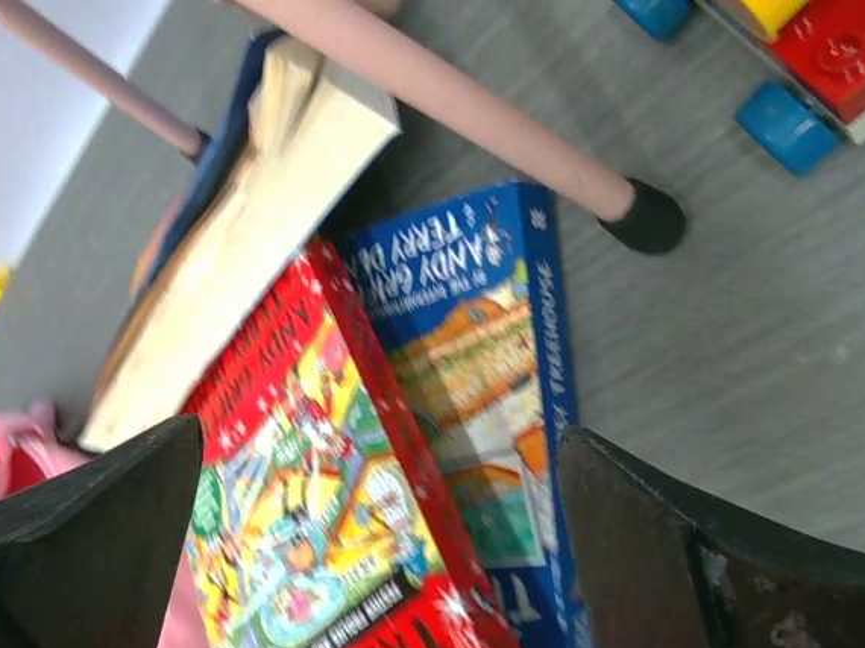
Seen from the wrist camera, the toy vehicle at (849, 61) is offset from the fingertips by 105 millimeters right.
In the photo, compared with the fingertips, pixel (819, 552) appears lower.
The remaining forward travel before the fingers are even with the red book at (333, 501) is 27 millimeters.
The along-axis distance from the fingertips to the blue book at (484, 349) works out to 73 millimeters.
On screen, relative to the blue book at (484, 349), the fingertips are lower.
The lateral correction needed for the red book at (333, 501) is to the left.
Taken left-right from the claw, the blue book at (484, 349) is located 38 millimeters right.
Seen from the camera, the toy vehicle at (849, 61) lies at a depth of 144 millimeters.
